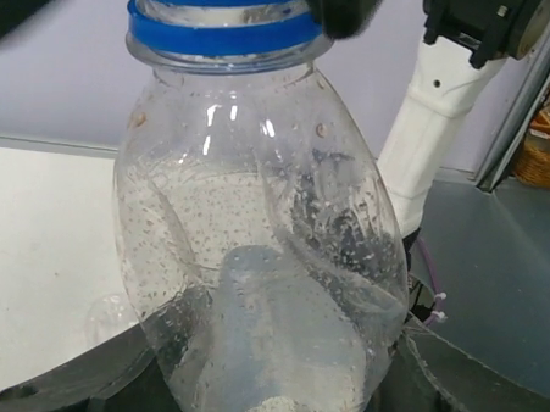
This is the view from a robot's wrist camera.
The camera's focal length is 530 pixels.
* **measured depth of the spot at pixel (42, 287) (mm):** 609
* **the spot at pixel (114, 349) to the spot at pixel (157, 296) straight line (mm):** 18
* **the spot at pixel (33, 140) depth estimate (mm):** 815
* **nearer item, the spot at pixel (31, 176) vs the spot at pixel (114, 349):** spot at pixel (114, 349)
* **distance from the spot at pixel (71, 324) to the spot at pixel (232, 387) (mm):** 541
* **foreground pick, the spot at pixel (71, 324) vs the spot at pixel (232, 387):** spot at pixel (232, 387)
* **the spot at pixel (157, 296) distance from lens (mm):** 87
